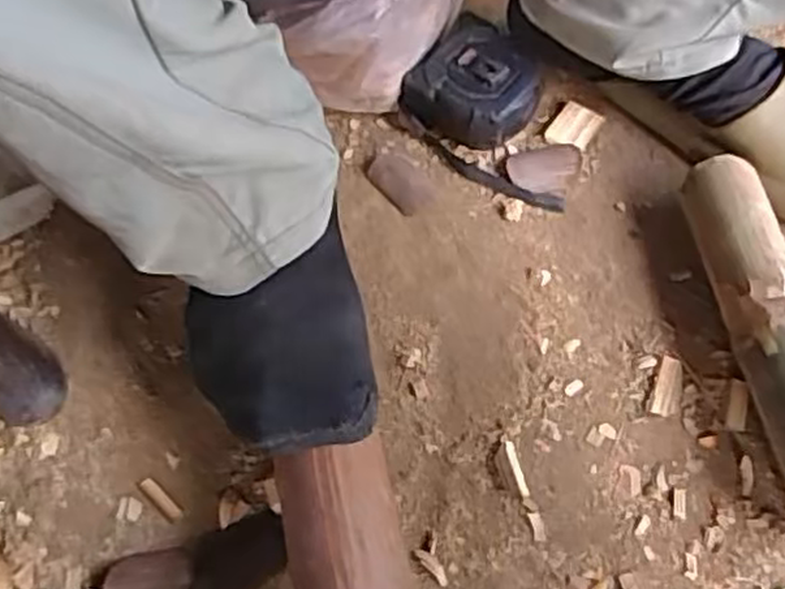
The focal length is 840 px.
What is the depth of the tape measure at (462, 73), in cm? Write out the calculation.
Opposite edges: (508, 34), (424, 131)
True size ≈ 9.0 cm
Apparent size = sqrt((508 - 424)^2 + (131 - 34)^2) = 128 px
Distance = focal length * true size / apparent size = 840 * 9.0 / 128 = 59.1 cm
